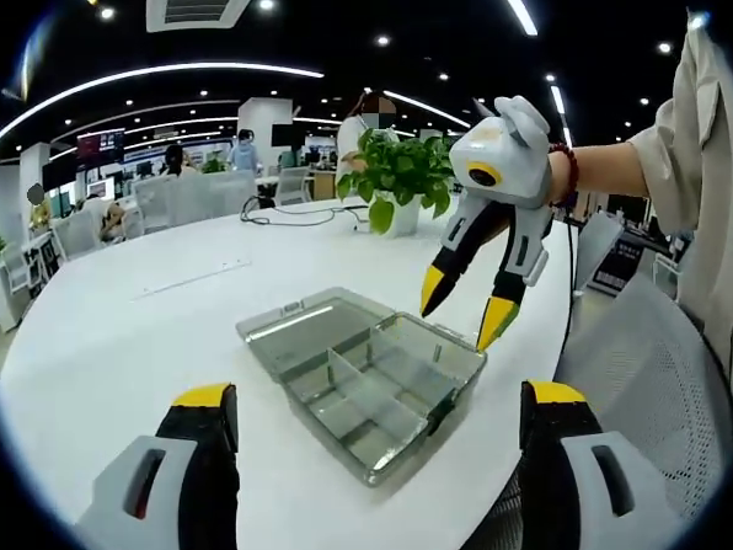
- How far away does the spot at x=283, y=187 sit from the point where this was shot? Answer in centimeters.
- approx. 275.3 centimeters
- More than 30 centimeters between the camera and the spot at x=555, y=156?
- no
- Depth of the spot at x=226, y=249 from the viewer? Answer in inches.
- approx. 23.8 inches
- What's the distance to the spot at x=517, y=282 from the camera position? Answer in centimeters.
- approx. 18.0 centimeters
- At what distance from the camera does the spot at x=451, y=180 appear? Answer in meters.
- approx. 0.675 meters
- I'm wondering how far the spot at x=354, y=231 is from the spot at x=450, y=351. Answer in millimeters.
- approx. 569 millimeters
